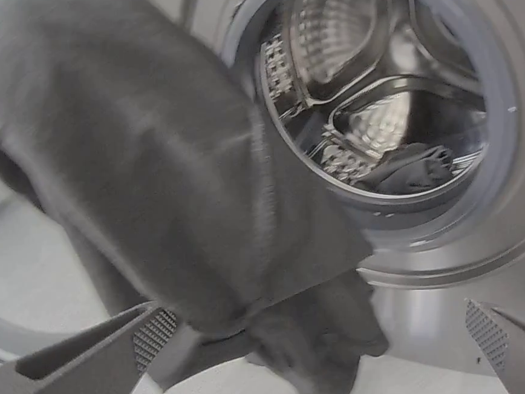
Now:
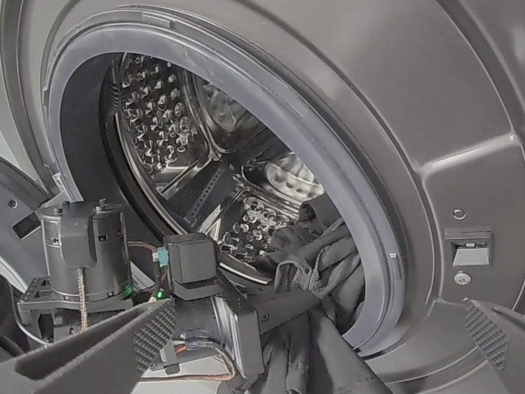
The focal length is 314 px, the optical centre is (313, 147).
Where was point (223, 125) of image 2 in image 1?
[318, 78]
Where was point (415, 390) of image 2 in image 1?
[502, 266]
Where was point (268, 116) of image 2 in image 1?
[449, 14]
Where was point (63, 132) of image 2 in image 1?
[237, 43]
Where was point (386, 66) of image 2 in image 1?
out of view
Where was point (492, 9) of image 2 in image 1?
out of view
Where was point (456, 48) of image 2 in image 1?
out of view
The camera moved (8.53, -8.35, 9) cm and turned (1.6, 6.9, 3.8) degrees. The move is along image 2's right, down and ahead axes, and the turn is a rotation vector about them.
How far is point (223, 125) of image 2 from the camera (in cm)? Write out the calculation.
In image 1: (318, 78)
Lens distortion: small
Corrected for the turn = (318, 78) rotated by (-1.6, -6.9, -3.8) degrees = (276, 88)
Shift in x = 276 - 223 = 53 px
Pixels from centre = 276 - 313 = -37 px
Depth = (focal length * move right - pixels from centre * move ahead) / shift = (314 * 8.53 - (-37) * 9) / 53 = (2678.42 - (-333)) / 53 = 3011.42 / 53 = 56.8 cm
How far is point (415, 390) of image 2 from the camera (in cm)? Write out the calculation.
In image 1: (502, 266)
Lens distortion: too large to triangulate
Estimated depth: about 21.5 cm
